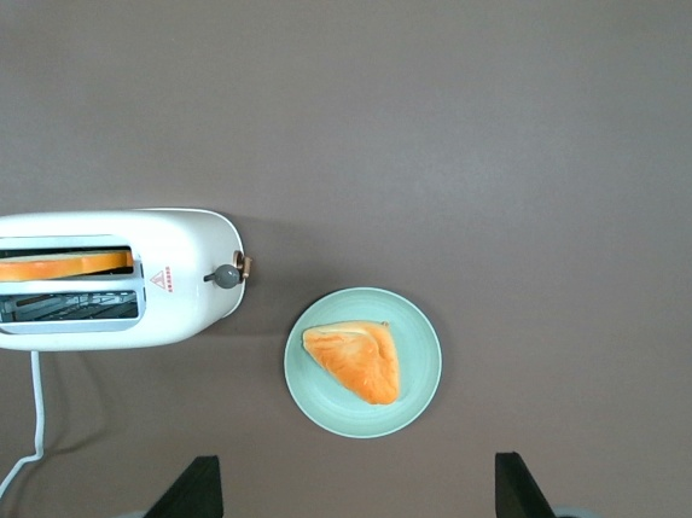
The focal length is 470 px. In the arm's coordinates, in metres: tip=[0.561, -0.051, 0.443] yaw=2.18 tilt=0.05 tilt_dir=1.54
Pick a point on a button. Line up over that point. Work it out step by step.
Button: at (225, 275)
Spot straight below the gripper: (372, 278)
Offset right in the picture ≈ -0.142 m
Offset up in the picture ≈ 0.024 m
Picture right, in the arm's axes = (cos(yaw), sin(yaw)) = (cos(2.18), sin(2.18)) = (-0.572, 0.820)
Picture up, in the arm's axes = (-sin(yaw), cos(yaw)) = (-0.820, -0.572)
Move = offset right · picture right + offset up · picture up = -0.142 · (-0.572, 0.820) + 0.024 · (-0.820, -0.572) = (0.062, -0.130) m
New position = tip + move = (0.561, -0.051) + (0.062, -0.130) = (0.623, -0.181) m
Distance to move = √(0.062² + (-0.130)²) = 0.144 m
Lined up before the move (within 0.02 m)? 0.144 ≥ 0.02, so no
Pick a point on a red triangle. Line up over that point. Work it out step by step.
Red triangle: at (167, 280)
Spot straight below the gripper: (372, 278)
Offset right in the picture ≈ -0.186 m
Offset up in the picture ≈ 0.024 m
Picture right, in the arm's axes = (cos(yaw), sin(yaw)) = (cos(2.18), sin(2.18)) = (-0.572, 0.820)
Picture up, in the arm's axes = (-sin(yaw), cos(yaw)) = (-0.820, -0.572)
Move = offset right · picture right + offset up · picture up = -0.186 · (-0.572, 0.820) + 0.024 · (-0.820, -0.572) = (0.087, -0.166) m
New position = tip + move = (0.561, -0.051) + (0.087, -0.166) = (0.648, -0.217) m
Distance to move = √(0.087² + (-0.166)²) = 0.187 m
Lined up before the move (within 0.02 m)? 0.187 ≥ 0.02, so no
